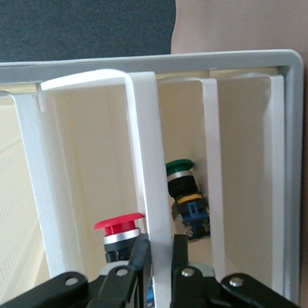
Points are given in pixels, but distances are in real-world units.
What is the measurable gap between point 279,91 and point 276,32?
7.2 centimetres

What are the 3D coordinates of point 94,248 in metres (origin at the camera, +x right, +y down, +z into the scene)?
(-0.053, 0.085, 0.263)

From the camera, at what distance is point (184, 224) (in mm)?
260

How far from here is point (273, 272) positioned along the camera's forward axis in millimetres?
279

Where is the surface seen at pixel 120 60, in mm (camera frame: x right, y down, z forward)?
(-23, -65, 201)

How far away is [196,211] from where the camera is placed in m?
0.260

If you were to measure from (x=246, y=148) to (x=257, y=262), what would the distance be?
5.08 inches

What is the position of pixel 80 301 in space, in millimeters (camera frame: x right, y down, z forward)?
(-28, 56, 110)

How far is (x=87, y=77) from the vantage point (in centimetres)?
17.4

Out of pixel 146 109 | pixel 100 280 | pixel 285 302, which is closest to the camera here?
pixel 285 302

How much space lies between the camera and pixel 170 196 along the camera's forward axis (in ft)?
0.906

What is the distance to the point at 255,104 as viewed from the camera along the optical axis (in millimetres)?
265

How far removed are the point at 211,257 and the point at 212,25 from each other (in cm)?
33.0

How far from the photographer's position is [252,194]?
296 mm

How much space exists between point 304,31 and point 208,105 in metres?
0.110

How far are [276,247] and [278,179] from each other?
0.069 m

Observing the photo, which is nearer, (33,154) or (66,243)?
(33,154)

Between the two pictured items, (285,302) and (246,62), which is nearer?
(285,302)

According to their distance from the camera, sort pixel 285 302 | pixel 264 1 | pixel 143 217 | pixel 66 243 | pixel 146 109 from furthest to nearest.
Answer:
1. pixel 264 1
2. pixel 66 243
3. pixel 143 217
4. pixel 146 109
5. pixel 285 302

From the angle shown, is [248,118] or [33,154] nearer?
[33,154]

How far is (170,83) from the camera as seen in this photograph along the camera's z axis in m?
0.236

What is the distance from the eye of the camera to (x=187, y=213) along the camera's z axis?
0.263 metres
